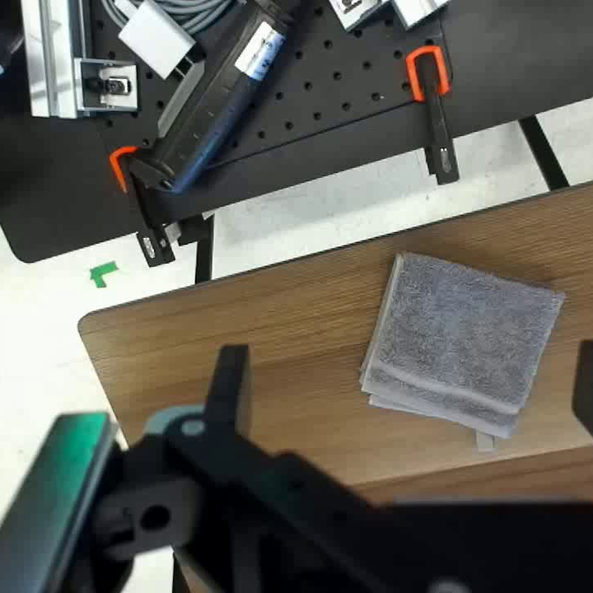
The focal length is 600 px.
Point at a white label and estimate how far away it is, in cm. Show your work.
Position in the image: (253, 63)
Opposite edges: (246, 73), (275, 31)
Size in the image = √((275 - 246)² + (73 - 31)²) = 51 px
Physical size ≈ 3.9 cm
Distance = focal length × physical size / size in the image = 600 × 3.9 / 51 = 45.9 cm
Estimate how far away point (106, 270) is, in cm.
150.7
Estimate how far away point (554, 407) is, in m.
0.669
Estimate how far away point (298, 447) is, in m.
0.737
